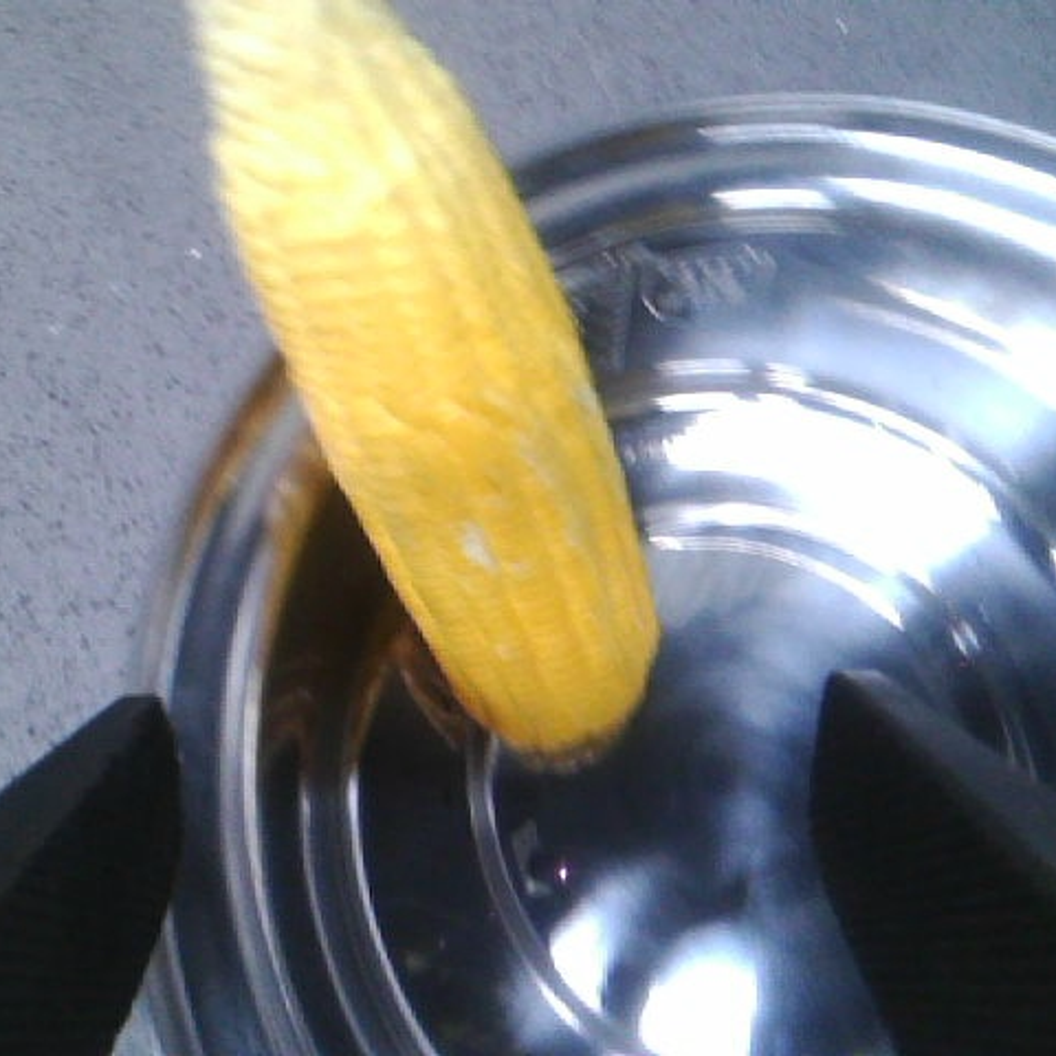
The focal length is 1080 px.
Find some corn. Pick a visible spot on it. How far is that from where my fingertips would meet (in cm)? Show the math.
Where the fingertips would meet: at (493, 754), depth ≈ 12.0 cm
Corn: at (414, 306), depth ≈ 14.7 cm
Ahead = object depth − fingertip depth = 14.7 − 12.0 = 2.7 cm
Right of the fingertips ≈ -1.1 cm
Down from the fingertips ≈ -5.4 cm
Distance = √(ahead² + right² + down²) = √(2.7² + (-1.1)² + (-5.4)²) = 6.1 cm
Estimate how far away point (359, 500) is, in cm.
16.6
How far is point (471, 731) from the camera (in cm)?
25.4
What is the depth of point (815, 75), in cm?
37.2
